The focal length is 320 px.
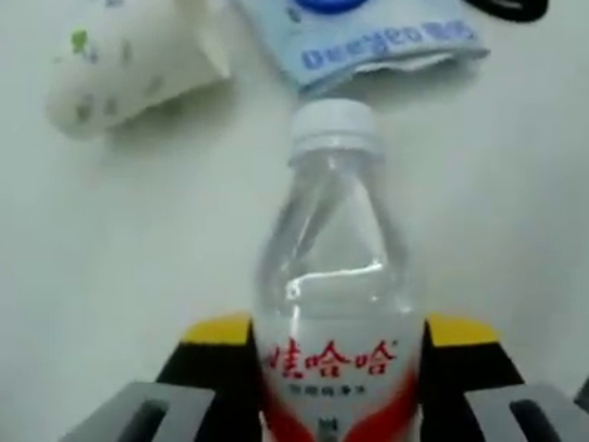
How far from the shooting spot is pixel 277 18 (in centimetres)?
13.5

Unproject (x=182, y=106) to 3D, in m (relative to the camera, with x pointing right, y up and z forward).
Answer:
(-0.058, 0.056, 0.146)

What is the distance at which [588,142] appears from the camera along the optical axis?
12.4 centimetres

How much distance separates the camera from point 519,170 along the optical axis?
128 millimetres

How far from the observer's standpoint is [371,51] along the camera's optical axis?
0.397 ft

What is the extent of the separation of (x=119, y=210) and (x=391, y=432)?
150mm

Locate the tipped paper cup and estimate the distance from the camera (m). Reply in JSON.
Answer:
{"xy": [139, 45], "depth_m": 0.093}

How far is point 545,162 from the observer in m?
0.13

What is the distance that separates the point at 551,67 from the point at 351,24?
131 mm

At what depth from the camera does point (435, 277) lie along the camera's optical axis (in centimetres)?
12.8

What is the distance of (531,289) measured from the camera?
0.401 feet

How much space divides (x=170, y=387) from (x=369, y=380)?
0.05 metres

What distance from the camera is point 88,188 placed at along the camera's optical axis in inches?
5.78

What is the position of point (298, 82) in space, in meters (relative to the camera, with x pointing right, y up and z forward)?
(0.001, 0.059, 0.127)

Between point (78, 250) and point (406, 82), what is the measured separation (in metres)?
0.19

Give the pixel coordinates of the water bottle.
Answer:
[338, 401]

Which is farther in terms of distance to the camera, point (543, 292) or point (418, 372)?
point (543, 292)
